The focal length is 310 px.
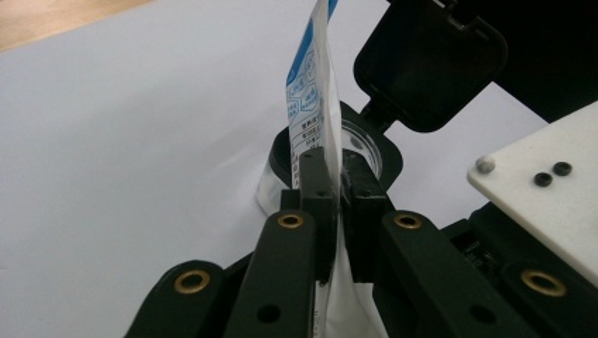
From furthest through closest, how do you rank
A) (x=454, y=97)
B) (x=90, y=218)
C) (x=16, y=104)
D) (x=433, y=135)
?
(x=433, y=135)
(x=16, y=104)
(x=90, y=218)
(x=454, y=97)

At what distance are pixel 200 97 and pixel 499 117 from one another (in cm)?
36.9

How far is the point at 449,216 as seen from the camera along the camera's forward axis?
0.980 ft

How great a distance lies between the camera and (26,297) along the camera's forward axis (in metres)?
0.184

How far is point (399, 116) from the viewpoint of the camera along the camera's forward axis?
209 millimetres

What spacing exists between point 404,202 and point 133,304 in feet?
0.772

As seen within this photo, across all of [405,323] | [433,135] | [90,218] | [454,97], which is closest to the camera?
[405,323]

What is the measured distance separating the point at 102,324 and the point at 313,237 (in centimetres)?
19.0

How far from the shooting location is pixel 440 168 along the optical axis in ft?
1.066

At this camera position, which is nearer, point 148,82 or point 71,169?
point 71,169

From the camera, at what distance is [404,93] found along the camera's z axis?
201mm

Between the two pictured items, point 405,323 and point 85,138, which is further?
point 85,138

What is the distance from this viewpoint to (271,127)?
11.52 inches

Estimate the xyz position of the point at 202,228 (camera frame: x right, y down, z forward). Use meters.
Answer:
(-0.073, 0.045, 0.231)

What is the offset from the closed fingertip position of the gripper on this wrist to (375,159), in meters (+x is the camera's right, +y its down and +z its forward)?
(0.041, -0.008, 0.093)

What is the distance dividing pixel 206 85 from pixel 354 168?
9.33 inches

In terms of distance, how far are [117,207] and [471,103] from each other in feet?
1.342

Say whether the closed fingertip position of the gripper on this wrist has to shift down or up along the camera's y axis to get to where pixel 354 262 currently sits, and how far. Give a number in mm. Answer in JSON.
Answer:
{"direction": "down", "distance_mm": 24}

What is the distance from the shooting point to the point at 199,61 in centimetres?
30.8

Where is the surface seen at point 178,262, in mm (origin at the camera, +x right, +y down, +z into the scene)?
(-85, 66, 216)

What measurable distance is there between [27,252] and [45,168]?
0.202ft

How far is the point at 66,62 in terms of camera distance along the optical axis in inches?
10.55

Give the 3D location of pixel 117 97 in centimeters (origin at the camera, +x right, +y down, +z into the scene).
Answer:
(-15.8, -6.2, 26.5)

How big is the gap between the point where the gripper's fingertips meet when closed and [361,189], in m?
0.026

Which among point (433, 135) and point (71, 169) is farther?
point (433, 135)

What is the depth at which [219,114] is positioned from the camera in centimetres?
28.3

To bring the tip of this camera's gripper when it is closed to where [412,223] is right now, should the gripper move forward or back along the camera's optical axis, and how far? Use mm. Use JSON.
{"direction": "back", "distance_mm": 38}
